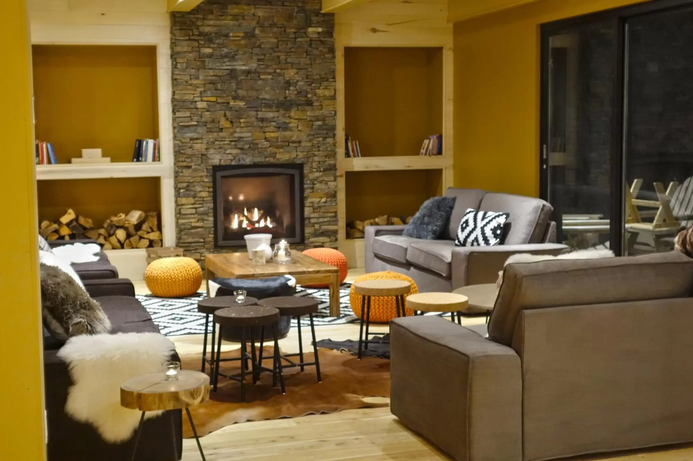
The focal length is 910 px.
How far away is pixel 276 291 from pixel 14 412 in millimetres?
3299

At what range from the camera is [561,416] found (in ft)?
12.2

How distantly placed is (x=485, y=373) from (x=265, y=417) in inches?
53.0

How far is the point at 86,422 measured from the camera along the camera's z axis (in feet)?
12.1

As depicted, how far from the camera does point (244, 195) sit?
898 cm

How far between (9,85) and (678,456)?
3.02 metres

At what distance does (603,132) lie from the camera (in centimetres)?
732

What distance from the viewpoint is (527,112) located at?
8.21 m

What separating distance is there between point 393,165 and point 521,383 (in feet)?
19.3

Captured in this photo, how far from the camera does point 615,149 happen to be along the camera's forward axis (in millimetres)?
7109

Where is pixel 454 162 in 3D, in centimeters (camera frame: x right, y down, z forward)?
(114, -72, 966)

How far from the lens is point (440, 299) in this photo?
5.00 m

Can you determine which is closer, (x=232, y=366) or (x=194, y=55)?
(x=232, y=366)

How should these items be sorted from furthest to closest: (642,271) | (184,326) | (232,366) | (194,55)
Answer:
(194,55) > (184,326) > (232,366) > (642,271)

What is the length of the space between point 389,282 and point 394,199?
14.6ft

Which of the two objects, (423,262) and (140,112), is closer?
(423,262)

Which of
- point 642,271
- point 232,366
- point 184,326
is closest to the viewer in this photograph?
point 642,271

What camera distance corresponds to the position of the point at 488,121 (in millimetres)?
8867

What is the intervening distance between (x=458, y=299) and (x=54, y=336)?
6.99ft

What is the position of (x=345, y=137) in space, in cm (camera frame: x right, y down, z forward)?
(-1, -95, 934)

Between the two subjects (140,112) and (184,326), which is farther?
(140,112)

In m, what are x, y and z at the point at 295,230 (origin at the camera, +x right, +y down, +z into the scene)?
(-0.51, 0.00, 9.09)

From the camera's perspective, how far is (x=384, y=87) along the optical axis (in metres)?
9.97
